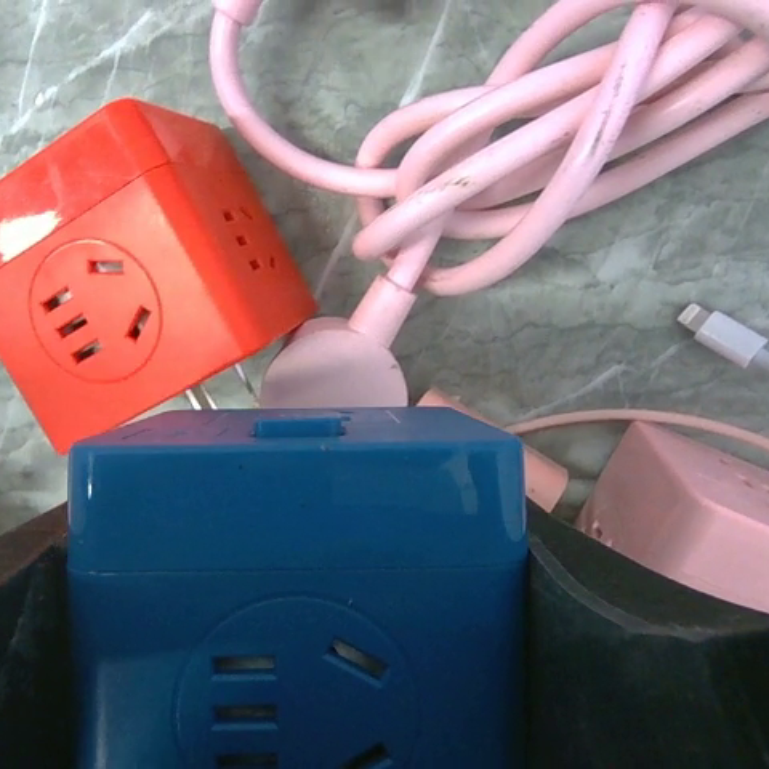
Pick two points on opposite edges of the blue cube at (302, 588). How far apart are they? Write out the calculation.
Physical size ~ 5.6 cm
Edge pixels: (69, 588), (523, 588)
Size in pixels = 523 - 69 = 454 px
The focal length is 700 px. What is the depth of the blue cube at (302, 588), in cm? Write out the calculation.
Depth = focal length * physical size / size in pixels = 700 * 5.6 / 454 = 8.6 cm
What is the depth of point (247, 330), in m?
0.15
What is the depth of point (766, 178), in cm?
17.2
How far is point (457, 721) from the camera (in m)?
0.09
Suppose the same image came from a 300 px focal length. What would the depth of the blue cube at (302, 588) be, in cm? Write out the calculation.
Depth = focal length * physical size / size in pixels = 300 * 5.6 / 454 = 3.7 cm
